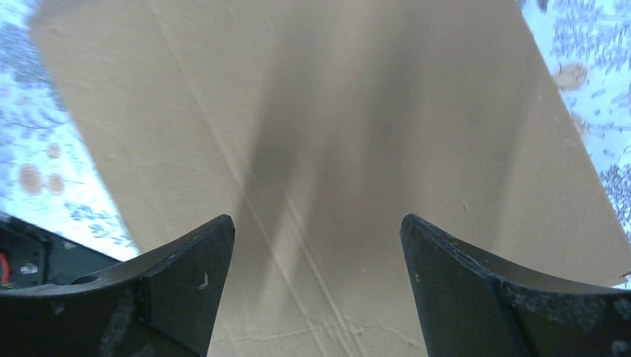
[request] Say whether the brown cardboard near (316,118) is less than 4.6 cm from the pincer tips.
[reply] no
